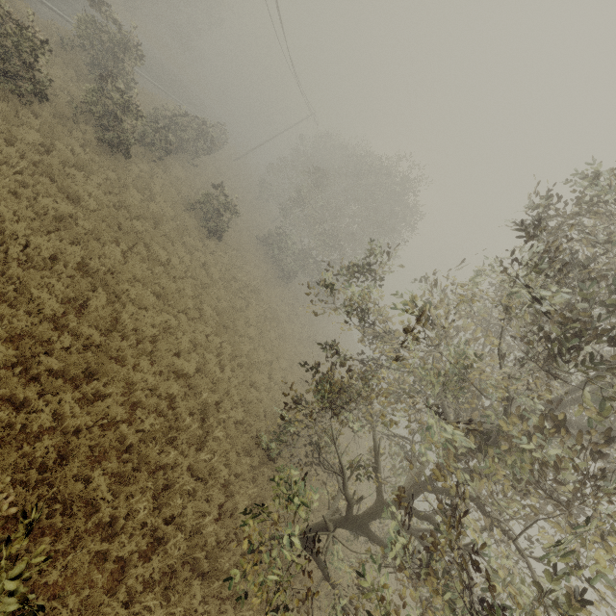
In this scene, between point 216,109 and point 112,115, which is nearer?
point 112,115

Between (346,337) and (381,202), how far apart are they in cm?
2129

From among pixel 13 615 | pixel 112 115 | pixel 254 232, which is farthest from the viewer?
pixel 254 232

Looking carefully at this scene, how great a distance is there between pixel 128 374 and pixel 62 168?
294 inches

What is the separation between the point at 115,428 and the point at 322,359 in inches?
771

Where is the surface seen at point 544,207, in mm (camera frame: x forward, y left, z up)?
(5625, -4315, 1837)

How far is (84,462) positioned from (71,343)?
3003 millimetres

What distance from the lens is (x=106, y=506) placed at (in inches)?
250

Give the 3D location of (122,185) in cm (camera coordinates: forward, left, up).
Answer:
(1363, 820, 543)

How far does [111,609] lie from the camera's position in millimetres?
5574

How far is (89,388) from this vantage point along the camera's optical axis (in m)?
7.33

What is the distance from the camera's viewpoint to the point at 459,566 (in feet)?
12.5

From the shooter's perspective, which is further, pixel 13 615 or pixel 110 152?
pixel 110 152

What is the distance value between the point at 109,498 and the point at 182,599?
100.0 inches

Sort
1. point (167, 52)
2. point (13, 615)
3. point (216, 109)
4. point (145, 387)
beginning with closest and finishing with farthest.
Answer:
point (13, 615)
point (145, 387)
point (167, 52)
point (216, 109)

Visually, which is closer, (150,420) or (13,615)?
(13,615)

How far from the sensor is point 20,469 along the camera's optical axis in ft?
18.5

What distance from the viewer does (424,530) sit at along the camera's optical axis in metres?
7.43

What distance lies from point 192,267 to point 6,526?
11.2 meters

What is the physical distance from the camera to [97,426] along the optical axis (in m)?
6.93

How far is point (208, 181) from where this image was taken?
2539 centimetres

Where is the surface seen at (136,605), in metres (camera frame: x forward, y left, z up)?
(5.64, 3.14, -5.45)
